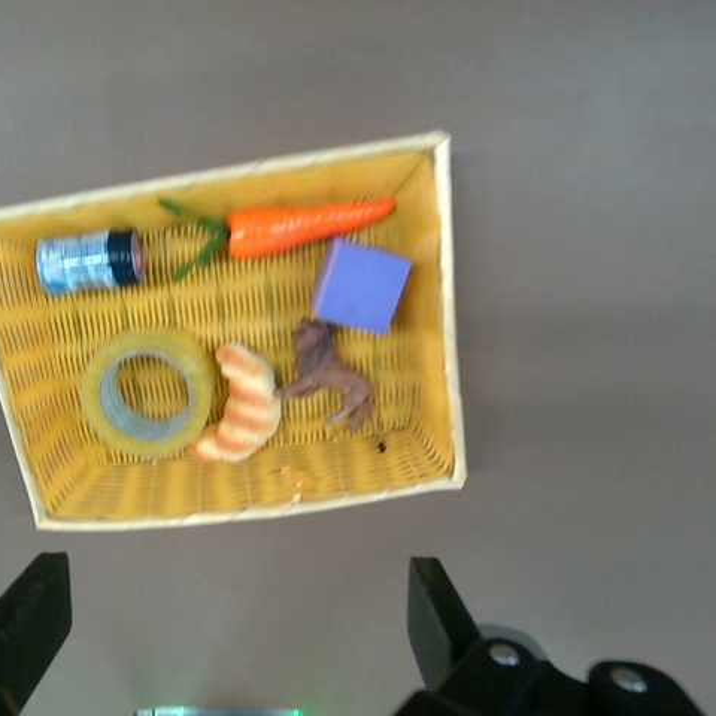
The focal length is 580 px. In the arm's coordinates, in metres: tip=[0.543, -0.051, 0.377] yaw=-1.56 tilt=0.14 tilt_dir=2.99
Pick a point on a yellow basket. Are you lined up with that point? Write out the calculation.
Yellow basket: at (42, 339)
Where the gripper would land: (275, 324)
Error right in the picture ≈ -0.213 m
Error up in the picture ≈ -0.009 m
Picture right, in the arm's axes = (cos(yaw), sin(yaw)) = (cos(-1.56), sin(-1.56)) = (0.011, -1.000)
Picture up, in the arm's axes = (-sin(yaw), cos(yaw)) = (1.000, 0.011)
Move = error right * picture right + error up * picture up = -0.213 * (0.011, -1.000) + (-0.009) * (1.000, 0.011) = (-0.011, 0.213) m
Target = tip + move = (0.543, -0.051) + (-0.011, 0.213) = (0.532, 0.162) m
Distance to move = sqrt((-0.011)^2 + 0.213^2) = 0.213 m
Lined up (within 0.02 m)? 0.213 >= 0.02, so no
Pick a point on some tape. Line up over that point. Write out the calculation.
Tape: at (124, 428)
Where the gripper would land: (275, 324)
Error right in the picture ≈ -0.134 m
Error up in the picture ≈ -0.084 m
Picture right, in the arm's axes = (cos(yaw), sin(yaw)) = (cos(-1.56), sin(-1.56)) = (0.011, -1.000)
Picture up, in the arm's axes = (-sin(yaw), cos(yaw)) = (1.000, 0.011)
Move = error right * picture right + error up * picture up = -0.134 * (0.011, -1.000) + (-0.084) * (1.000, 0.011) = (-0.085, 0.133) m
Target = tip + move = (0.543, -0.051) + (-0.085, 0.133) = (0.458, 0.082) m
Distance to move = sqrt((-0.085)^2 + 0.133^2) = 0.158 m
Lined up to begin with (within 0.02 m)? 0.158 >= 0.02, so no
